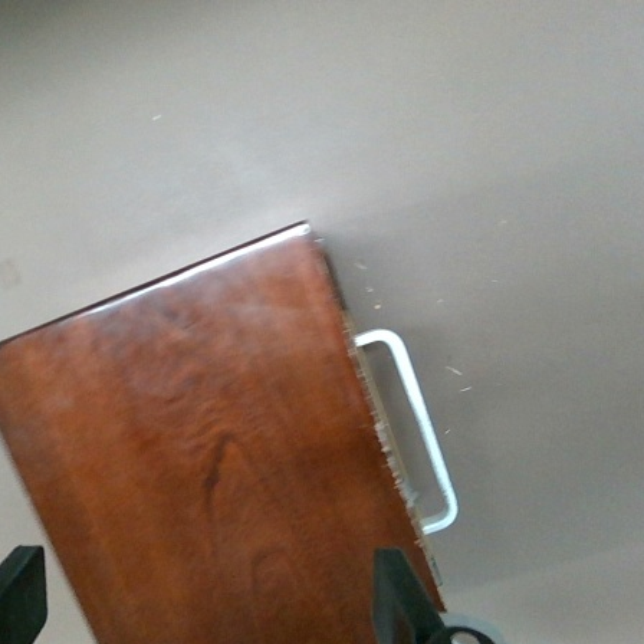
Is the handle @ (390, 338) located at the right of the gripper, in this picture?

Yes.

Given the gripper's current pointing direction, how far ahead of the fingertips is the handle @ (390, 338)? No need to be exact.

16 in.

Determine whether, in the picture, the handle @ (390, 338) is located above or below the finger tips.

Above.

